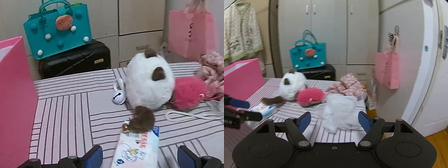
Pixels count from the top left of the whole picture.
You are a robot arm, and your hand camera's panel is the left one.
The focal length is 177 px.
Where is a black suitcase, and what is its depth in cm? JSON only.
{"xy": [75, 60], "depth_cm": 74.8}
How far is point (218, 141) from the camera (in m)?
0.208
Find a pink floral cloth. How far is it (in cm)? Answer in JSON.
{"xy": [217, 68], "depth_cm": 29.8}
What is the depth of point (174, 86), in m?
0.242
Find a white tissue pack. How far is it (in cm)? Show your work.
Position in the image: (135, 162)
Edges: (113, 155), (157, 161)
Apparent size = √((157 − 113)² + (161 − 155)²) = 44 px
True size ≈ 4.2 cm
Distance from the camera = focal length × true size / apparent size = 177 × 4.2 / 44 = 16.9 cm
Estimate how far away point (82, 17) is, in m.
0.700
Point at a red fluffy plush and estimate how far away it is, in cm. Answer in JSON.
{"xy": [188, 91], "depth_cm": 24.0}
